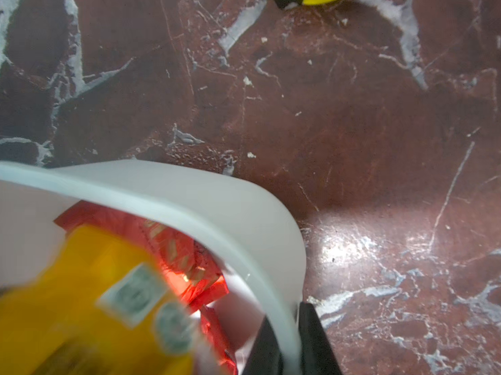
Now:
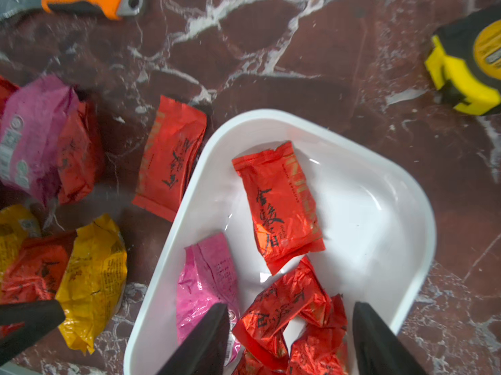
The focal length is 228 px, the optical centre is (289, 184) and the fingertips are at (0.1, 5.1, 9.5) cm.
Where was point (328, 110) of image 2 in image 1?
[164, 101]
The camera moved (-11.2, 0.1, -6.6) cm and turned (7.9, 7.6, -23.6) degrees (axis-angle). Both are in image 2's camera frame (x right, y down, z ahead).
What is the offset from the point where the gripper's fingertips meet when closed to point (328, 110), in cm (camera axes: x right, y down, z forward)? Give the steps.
Match in image 1: (164, 101)
Lens distortion: small
With the camera's turn undone = (164, 101) rotated by (-7.9, -7.6, 23.6) degrees = (170, 81)
Parallax in x = 170 - 328 = -158 px
Pixels from centre = 170 - 289 = -119 px
Depth = (focal length * move right - pixels from centre * move ahead) / parallax = (228 * (-11.2) - (-119) * (-6.6)) / (-158) = (-2553.6 - 785.4) / (-158) = -3339 / (-158) = 21.1 cm
Right of the camera ~ 3.6 cm
Down from the camera ~ -6.4 cm
Offset = (right, down, depth) - fingertips = (3.6, -6.4, 21.1) - (0.1, 5.1, 9.5) = (3.5, -11.5, 11.6) cm
Between the fingers? no
